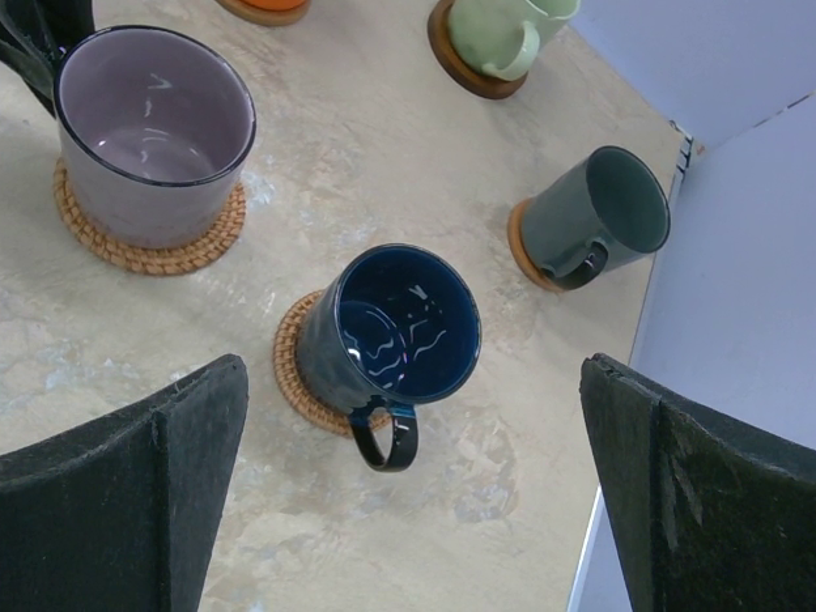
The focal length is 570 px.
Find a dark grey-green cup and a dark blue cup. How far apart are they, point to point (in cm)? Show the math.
Dark grey-green cup: at (595, 222), depth ≈ 40.8 cm
Dark blue cup: at (391, 330), depth ≈ 38.0 cm
Offset across the image ≈ 16.4 cm
Depth offset = 40.8 - 38.0 = 2.8 cm
Total distance = sqrt(offset across the image^2 + depth offset^2) = sqrt(16.4^2 + 2.8^2) = 16.6 cm
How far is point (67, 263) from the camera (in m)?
0.31
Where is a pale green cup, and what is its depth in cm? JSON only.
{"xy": [508, 17], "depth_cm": 45.6}
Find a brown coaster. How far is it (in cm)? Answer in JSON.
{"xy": [157, 262], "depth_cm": 33.3}
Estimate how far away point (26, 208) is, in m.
0.31
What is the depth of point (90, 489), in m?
0.08
